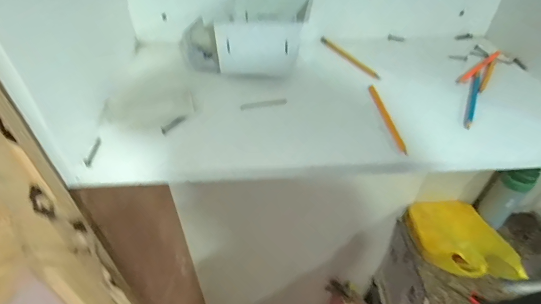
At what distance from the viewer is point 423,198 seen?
3.473ft

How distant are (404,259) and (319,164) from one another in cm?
61.1

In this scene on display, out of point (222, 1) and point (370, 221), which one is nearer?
point (222, 1)

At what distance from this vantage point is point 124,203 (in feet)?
1.98

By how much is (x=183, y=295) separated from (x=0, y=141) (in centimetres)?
98.6

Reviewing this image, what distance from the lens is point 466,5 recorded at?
0.58 metres

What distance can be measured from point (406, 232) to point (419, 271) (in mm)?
113

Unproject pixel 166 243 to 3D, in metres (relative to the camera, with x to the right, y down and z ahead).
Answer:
(-0.279, 0.247, 0.911)

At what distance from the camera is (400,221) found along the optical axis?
104.7cm

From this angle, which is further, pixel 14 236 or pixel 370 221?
pixel 370 221

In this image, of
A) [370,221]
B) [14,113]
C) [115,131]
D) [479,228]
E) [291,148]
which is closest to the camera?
[14,113]

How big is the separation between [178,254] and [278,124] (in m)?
0.62

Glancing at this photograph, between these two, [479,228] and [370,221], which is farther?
[370,221]

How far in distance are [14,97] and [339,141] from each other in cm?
45.0

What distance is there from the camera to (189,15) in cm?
60.4

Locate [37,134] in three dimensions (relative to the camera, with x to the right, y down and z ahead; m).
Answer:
(-0.240, -0.018, 0.347)

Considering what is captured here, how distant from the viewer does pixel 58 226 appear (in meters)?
0.38

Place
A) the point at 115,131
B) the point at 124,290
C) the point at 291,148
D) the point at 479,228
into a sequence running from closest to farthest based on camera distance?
the point at 115,131
the point at 124,290
the point at 291,148
the point at 479,228

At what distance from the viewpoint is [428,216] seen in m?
0.97

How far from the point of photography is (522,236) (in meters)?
1.05

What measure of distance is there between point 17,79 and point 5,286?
7.13 inches

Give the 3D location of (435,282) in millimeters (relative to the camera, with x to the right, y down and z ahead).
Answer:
(452, 357, 931)

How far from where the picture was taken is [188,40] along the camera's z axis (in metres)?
0.55
